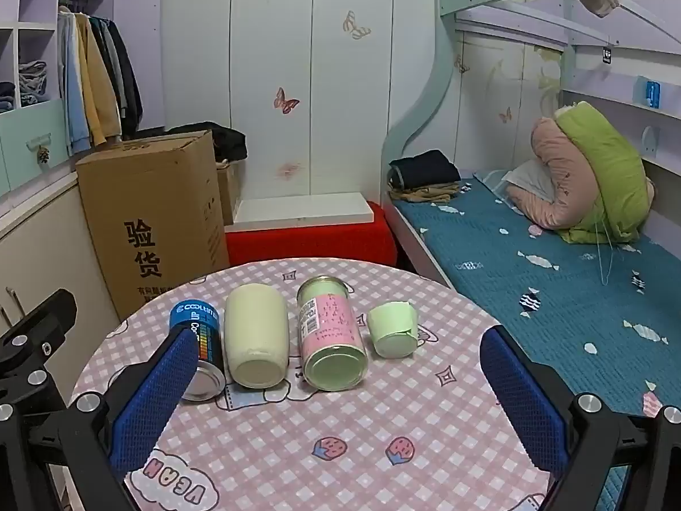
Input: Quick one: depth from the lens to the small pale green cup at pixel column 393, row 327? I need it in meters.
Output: Roughly 0.376m.
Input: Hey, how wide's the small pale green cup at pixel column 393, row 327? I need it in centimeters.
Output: Roughly 5.6cm.
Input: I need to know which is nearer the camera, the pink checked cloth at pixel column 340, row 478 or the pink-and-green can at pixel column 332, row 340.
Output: The pink checked cloth.
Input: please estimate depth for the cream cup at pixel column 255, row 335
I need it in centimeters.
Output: Roughly 34.1cm.
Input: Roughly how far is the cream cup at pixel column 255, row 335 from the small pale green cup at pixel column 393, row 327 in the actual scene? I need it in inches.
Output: Roughly 5.9in.
